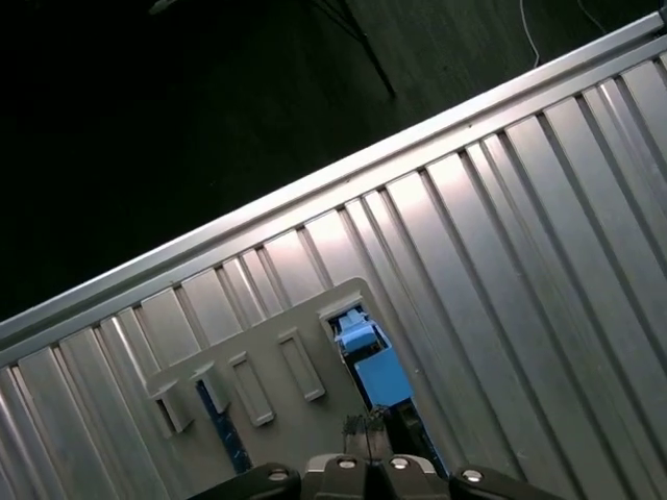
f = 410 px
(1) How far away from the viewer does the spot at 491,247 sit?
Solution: Approximately 35.9 centimeters.
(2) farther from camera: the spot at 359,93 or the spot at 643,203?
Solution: The spot at 359,93 lies farther out.
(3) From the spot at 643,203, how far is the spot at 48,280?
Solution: Roughly 132.7 centimeters.
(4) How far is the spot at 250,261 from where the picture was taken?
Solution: 35.6 centimeters from the camera.
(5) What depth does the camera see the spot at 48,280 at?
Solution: About 113.7 centimeters.
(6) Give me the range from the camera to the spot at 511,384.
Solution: The depth is 35.6 centimeters.
